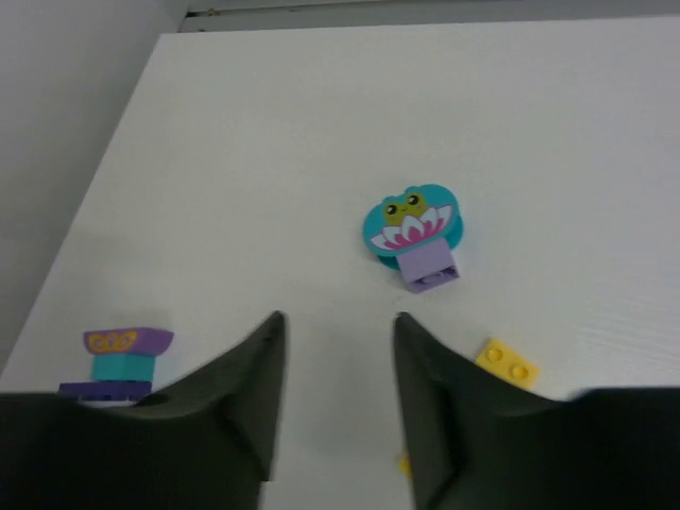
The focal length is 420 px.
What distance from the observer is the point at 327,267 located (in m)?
0.308

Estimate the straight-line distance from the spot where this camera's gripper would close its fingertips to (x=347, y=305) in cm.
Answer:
14.5

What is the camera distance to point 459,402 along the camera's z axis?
72 mm

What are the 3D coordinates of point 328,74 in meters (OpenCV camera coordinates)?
(-0.014, -0.161, 0.367)

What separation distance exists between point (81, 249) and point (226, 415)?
0.416 metres

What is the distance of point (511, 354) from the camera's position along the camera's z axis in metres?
0.244

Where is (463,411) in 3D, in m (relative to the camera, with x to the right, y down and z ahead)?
(0.019, 0.025, 0.067)

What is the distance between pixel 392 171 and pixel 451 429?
259 millimetres

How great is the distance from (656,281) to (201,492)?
26.3cm

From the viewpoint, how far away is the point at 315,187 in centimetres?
33.4

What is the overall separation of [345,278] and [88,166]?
1.320 ft

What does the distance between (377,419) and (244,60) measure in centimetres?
35.4

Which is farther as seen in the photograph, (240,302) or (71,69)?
(71,69)

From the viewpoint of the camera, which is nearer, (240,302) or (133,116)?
(240,302)

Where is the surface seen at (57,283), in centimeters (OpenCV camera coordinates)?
(-28.2, 2.5, 40.6)

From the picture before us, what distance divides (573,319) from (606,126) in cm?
13.0

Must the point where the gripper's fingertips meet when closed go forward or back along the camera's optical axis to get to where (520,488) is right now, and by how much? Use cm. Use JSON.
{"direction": "back", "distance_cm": 9.5}

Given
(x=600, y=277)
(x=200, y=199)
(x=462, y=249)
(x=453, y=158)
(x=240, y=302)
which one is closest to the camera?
(x=600, y=277)

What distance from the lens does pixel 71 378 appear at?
36.1 centimetres

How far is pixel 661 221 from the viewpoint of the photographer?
24.2cm

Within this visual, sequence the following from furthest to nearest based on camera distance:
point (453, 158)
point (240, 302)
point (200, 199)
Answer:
point (200, 199) > point (240, 302) > point (453, 158)

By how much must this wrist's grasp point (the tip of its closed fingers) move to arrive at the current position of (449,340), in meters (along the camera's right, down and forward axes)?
(0.068, 0.029, 0.114)

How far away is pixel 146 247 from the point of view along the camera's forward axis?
379 millimetres

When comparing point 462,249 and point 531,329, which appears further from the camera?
point 462,249

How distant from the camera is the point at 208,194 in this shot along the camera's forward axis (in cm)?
37.2

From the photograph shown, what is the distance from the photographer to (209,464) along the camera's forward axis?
0.063 meters

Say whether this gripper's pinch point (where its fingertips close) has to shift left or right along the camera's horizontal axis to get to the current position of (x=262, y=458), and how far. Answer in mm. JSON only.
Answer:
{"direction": "left", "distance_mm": 18}
